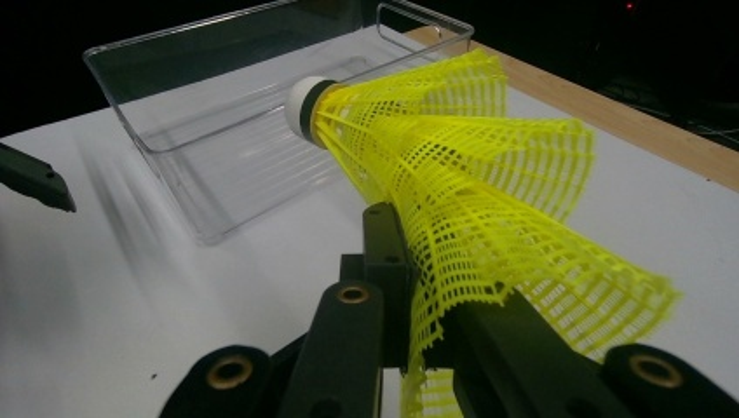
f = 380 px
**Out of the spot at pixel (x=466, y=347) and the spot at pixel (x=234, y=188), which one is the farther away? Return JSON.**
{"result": "spot at pixel (x=234, y=188)"}

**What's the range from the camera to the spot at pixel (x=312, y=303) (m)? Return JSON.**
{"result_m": 0.220}

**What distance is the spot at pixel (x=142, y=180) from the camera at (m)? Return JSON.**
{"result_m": 0.293}

